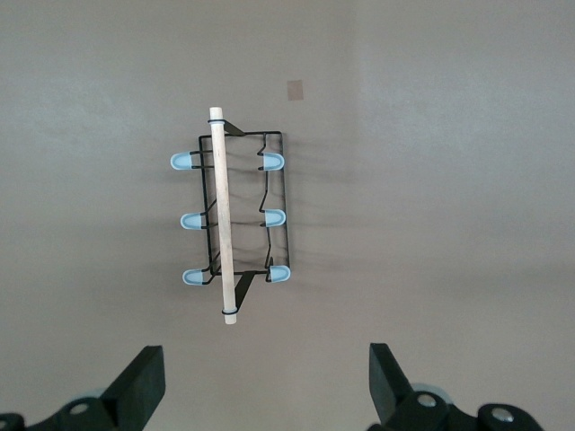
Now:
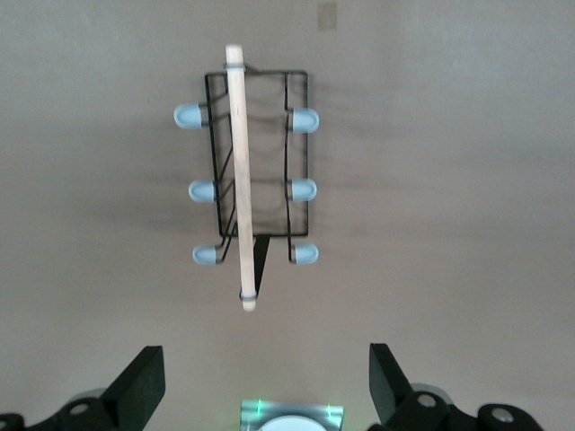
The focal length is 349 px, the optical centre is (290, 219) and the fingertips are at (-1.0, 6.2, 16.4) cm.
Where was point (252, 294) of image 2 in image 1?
[233, 310]
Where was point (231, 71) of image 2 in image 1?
[213, 123]
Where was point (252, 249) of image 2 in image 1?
[232, 267]
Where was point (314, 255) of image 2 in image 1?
[287, 274]
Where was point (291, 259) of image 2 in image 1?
[267, 280]
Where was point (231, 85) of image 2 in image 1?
[213, 134]
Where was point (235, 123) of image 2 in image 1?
[217, 162]
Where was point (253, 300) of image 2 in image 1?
[234, 314]
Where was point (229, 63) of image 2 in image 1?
[212, 118]
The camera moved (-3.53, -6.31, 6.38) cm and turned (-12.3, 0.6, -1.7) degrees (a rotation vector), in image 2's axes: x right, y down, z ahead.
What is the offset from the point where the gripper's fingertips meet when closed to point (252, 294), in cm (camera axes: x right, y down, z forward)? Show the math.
Match in image 1: (233, 310)
Lens distortion: small
With the camera's turn undone = (233, 310) rotated by (12.3, -0.6, 1.7) degrees = (230, 231)
Shift in y = 231 - 294 = -63 px
Pixels from centre = 231 - 219 = 12 px
Depth = (focal length · move down - pixels from centre · move ahead) / shift = (349 · (-6.31) - 12 · 6.38) / (-63) = (-2202.19 - 76.56) / (-63) = -2278.75 / (-63) = 36.2 cm
Right of the camera = (x - centre x) · depth / focal length = (252 - 290) · 36.2 / 349 = -3.9 cm
Down from the camera = (y - centre y) · depth / focal length = (294 - 219) · 36.2 / 349 = 7.8 cm
From the fingertips = (right, down, depth) - fingertips = (-3.9, 7.8, 36.2) - (-1.0, 6.2, 16.4) = (-2.9, 1.6, 19.8) cm
Would the fingertips close on that exact spot? no
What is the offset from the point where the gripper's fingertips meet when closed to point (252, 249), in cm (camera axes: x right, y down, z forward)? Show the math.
Match in image 1: (232, 267)
Lens distortion: small
With the camera's turn undone = (232, 267) rotated by (12.3, -0.6, 1.7) degrees = (228, 190)
Shift in y = 190 - 249 = -59 px
Pixels from centre = 190 - 219 = -29 px
Depth = (focal length · move down - pixels from centre · move ahead) / shift = (349 · (-6.31) - (-29) · 6.38) / (-59) = (-2202.19 - (-185.02)) / (-59) = -2017.17 / (-59) = 34.2 cm
Right of the camera = (x - centre x) · depth / focal length = (252 - 290) · 34.2 / 349 = -3.7 cm
Down from the camera = (y - centre y) · depth / focal length = (249 - 219) · 34.2 / 349 = 2.9 cm
From the fingertips = (right, down, depth) - fingertips = (-3.7, 2.9, 34.2) - (-1.0, 6.2, 16.4) = (-2.7, -3.3, 17.8) cm
Would the fingertips close on that exact spot? no
